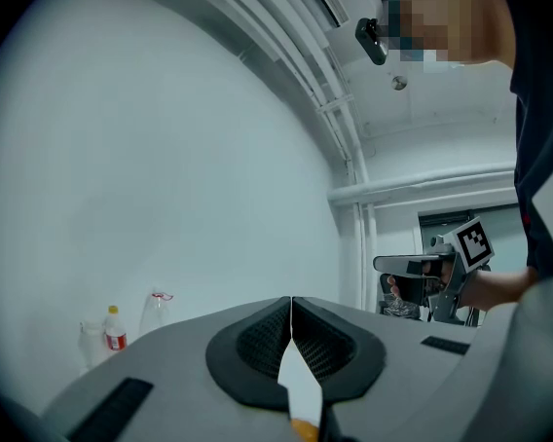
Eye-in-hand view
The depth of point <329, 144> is 2.3 meters.
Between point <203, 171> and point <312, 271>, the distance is 1.2 meters.
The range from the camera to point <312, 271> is 1.3 meters.
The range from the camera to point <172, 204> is 0.5 meters.
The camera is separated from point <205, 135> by 0.6 meters.
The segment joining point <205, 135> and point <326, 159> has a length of 1.9 meters.
